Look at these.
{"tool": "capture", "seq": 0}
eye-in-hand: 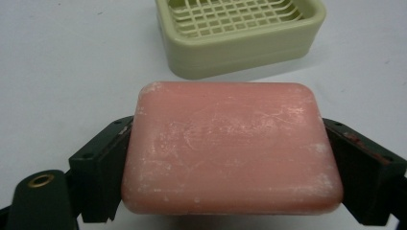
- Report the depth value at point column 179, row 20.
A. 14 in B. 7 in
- B. 7 in
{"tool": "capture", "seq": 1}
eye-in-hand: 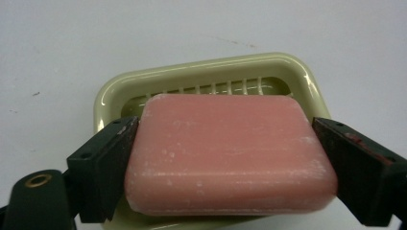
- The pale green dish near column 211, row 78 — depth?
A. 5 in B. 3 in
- A. 5 in
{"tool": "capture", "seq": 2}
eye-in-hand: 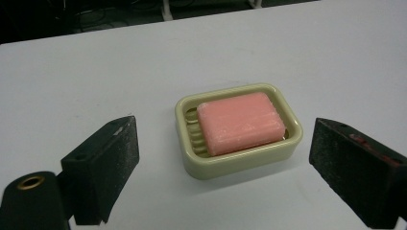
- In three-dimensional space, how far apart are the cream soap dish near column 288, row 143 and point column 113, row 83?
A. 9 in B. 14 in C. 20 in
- A. 9 in
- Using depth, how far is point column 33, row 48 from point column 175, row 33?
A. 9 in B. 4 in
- A. 9 in
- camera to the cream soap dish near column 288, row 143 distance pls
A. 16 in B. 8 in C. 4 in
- B. 8 in
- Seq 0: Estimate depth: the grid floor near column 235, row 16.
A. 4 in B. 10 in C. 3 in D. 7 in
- D. 7 in
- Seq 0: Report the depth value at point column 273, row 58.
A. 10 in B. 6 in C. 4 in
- B. 6 in
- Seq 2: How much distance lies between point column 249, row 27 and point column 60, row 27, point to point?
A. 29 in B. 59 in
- B. 59 in
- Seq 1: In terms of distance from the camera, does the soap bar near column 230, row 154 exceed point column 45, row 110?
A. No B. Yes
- A. No
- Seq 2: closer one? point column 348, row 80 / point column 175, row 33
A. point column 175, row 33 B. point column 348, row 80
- B. point column 348, row 80
